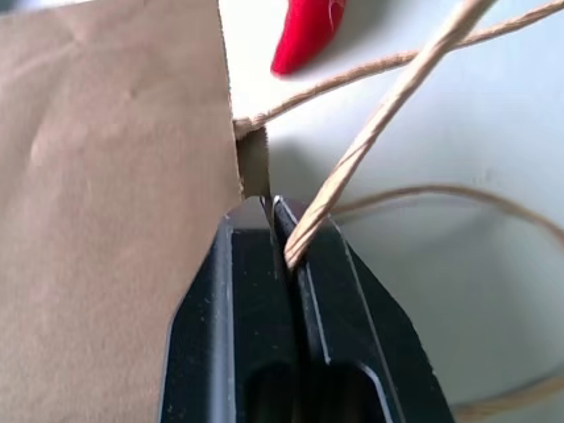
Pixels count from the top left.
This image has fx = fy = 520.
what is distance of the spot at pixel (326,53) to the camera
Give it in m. 0.248 m
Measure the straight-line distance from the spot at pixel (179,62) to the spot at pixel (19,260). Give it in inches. 2.8 in
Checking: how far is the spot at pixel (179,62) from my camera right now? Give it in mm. 152 mm
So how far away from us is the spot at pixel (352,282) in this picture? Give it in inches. 2.8 in
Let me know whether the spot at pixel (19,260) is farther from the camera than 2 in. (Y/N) Y
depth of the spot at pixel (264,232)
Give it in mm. 77 mm
